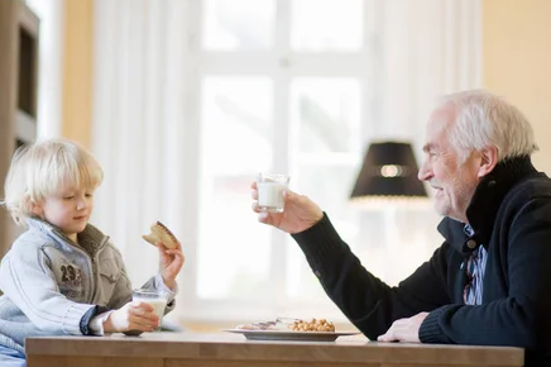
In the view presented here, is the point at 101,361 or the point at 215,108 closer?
the point at 101,361

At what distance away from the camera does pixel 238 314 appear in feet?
22.1

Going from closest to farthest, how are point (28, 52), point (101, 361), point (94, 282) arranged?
point (101, 361), point (94, 282), point (28, 52)

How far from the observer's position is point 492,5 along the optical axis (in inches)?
273

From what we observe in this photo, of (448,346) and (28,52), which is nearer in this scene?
(448,346)

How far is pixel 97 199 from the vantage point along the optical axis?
6668 millimetres

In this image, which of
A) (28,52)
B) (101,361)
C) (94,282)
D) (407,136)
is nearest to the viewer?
(101,361)

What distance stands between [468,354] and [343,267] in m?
0.81

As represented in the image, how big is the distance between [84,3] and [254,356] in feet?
17.4

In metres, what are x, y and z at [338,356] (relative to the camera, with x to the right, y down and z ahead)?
(0.10, 0.27, 1.90)

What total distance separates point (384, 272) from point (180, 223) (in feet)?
3.82

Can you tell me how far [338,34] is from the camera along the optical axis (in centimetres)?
695

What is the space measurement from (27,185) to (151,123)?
13.5 feet

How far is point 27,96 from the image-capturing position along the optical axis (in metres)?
5.05

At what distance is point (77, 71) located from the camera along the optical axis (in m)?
6.88

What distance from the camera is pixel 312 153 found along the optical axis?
6872mm

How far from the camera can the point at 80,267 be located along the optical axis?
255cm

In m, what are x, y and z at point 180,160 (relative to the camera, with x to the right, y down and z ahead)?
(-0.54, -0.13, 6.73)

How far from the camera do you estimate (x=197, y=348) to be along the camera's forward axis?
190 centimetres

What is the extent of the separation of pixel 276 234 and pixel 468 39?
155 centimetres

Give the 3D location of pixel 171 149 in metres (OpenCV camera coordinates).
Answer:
(-0.59, -0.19, 6.72)

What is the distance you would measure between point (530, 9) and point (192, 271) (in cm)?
246
